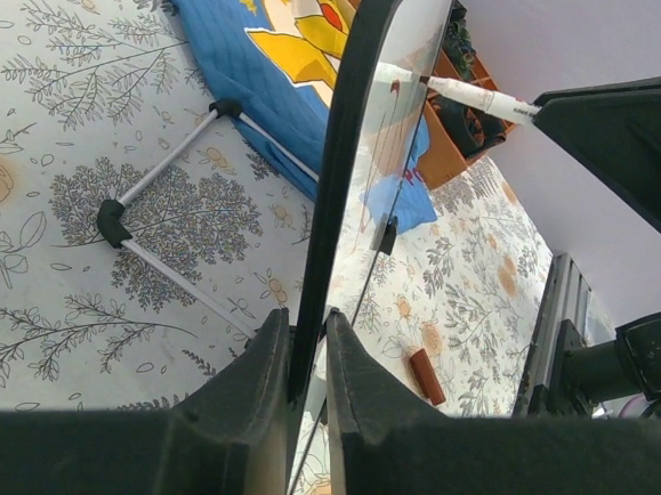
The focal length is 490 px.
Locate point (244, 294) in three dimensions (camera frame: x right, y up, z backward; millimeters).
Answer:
(-51, -28, -288)

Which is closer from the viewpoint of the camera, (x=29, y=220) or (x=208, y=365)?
(x=29, y=220)

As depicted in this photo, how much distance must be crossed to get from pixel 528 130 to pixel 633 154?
0.644 m

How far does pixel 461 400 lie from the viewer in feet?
1.328

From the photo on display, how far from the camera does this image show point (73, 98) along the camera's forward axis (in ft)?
0.861

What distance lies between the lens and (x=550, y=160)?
80.9 centimetres

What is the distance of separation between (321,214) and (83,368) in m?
0.155

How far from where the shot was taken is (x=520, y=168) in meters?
0.833

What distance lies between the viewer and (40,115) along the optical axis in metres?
0.244

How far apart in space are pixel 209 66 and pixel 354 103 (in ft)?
0.944

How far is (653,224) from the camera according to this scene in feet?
0.712

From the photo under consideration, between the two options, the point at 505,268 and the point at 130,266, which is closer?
the point at 130,266

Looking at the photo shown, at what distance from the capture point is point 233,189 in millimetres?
321

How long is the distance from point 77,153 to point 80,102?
0.114ft

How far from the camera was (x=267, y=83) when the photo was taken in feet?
1.225

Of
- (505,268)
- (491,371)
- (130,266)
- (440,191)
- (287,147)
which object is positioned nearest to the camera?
(130,266)

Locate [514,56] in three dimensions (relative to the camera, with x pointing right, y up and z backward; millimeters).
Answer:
(287, 298, -776)

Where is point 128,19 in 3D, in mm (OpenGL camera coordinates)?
(-134, 151, -323)

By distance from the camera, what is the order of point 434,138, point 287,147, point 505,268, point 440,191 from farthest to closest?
point 505,268
point 440,191
point 434,138
point 287,147

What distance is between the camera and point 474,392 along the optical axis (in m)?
0.424

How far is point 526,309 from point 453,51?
13.83 inches

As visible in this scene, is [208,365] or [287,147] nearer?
[208,365]

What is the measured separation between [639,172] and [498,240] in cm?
43.2
